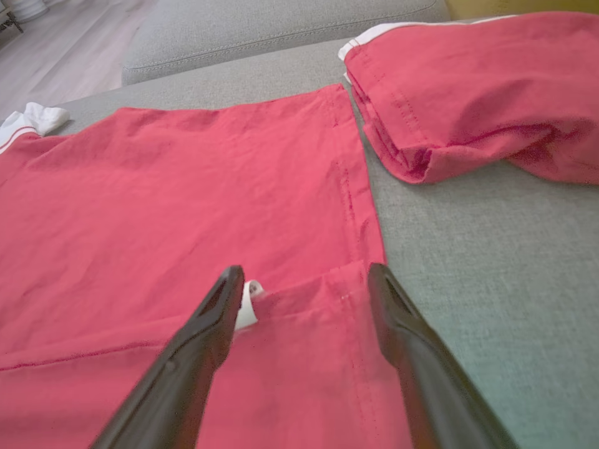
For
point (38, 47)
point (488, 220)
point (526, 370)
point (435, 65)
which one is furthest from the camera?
point (38, 47)

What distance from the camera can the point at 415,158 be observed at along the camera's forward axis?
173mm

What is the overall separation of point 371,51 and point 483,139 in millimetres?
116

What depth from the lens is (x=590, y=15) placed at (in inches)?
7.32

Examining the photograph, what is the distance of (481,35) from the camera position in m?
0.19

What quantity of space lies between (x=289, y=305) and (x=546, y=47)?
0.675 ft

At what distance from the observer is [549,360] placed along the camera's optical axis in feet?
0.39

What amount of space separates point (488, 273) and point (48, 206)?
28.0 centimetres

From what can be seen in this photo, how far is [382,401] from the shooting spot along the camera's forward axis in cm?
11.3

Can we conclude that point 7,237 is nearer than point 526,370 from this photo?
No

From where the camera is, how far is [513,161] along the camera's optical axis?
0.578 feet

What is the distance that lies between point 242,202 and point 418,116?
0.11m

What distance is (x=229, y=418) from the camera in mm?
119

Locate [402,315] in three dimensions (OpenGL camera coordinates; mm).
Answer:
(28, -24, -81)

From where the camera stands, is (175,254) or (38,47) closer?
(175,254)

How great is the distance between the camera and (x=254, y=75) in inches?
11.86

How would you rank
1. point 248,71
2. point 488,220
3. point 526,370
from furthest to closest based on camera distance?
point 248,71 > point 488,220 > point 526,370

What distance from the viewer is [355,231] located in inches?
6.27

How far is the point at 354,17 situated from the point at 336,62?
225 millimetres

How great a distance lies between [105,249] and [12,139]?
0.21 m

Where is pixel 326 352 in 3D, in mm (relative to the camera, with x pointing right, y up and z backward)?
(12, -55, -128)

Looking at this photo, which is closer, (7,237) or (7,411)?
(7,411)

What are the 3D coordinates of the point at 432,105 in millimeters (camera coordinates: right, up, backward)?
(73, 65, -173)
